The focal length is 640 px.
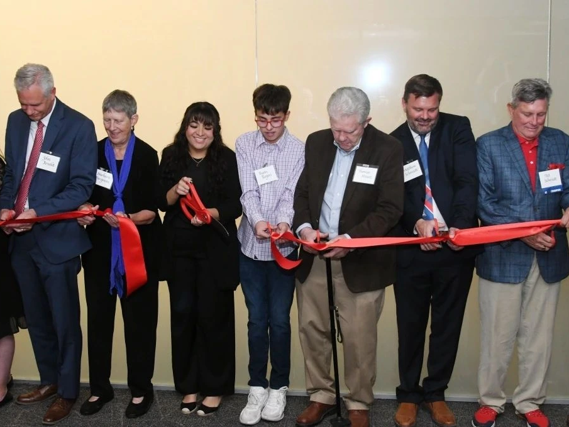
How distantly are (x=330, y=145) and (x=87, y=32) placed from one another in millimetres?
2184

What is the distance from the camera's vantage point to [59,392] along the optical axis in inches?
148

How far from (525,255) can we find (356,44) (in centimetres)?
183

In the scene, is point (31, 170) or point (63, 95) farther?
point (63, 95)

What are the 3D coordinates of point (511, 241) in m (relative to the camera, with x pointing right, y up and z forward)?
(1.19, -0.15, 3.40)

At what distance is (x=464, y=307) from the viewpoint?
139 inches

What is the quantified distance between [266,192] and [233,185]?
0.64 feet

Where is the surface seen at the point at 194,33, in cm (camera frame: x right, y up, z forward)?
(-62, 124, 445)

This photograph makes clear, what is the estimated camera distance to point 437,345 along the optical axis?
3548 millimetres

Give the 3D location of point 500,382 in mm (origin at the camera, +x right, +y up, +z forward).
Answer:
(1188, -929, 3563)

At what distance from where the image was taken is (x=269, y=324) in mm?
3689

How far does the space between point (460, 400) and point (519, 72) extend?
215 cm

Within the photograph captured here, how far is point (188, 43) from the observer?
4.46 m

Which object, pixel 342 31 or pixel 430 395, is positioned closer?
pixel 430 395

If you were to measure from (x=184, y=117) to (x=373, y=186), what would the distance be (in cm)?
108

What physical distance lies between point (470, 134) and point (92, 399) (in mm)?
2650

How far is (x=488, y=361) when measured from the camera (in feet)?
11.6

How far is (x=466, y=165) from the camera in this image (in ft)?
11.1

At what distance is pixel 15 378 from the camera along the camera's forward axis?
4.39 m

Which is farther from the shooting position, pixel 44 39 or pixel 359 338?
pixel 44 39

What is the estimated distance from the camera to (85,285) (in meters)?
3.72
